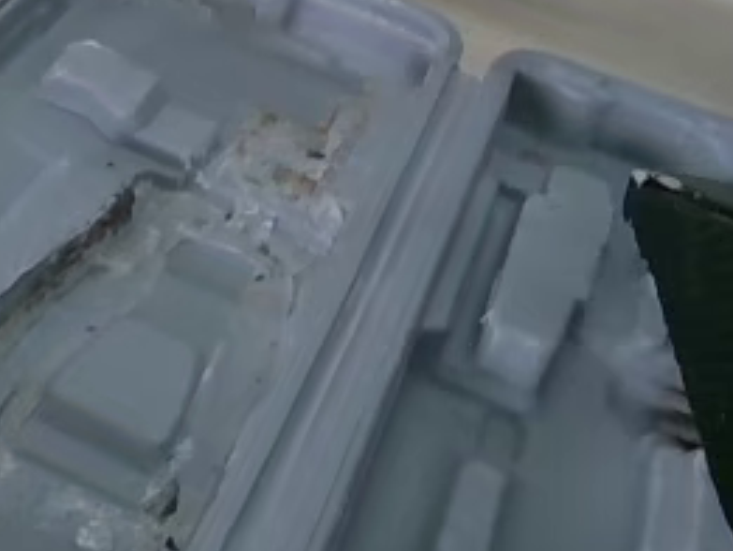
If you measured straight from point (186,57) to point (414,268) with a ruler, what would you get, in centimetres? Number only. 9.7
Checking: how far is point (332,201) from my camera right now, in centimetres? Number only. 27.3
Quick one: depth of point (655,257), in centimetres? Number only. 10.5
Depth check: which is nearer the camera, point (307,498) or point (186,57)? point (307,498)
